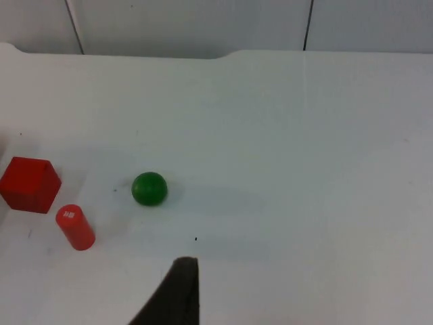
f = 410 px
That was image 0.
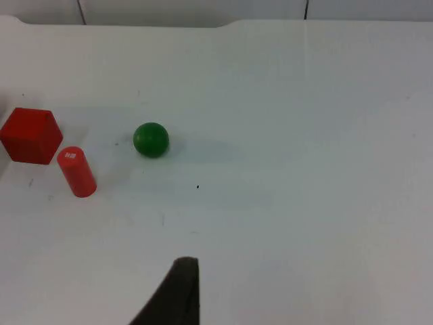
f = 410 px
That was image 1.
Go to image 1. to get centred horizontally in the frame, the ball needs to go right.
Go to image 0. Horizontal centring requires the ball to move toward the right.
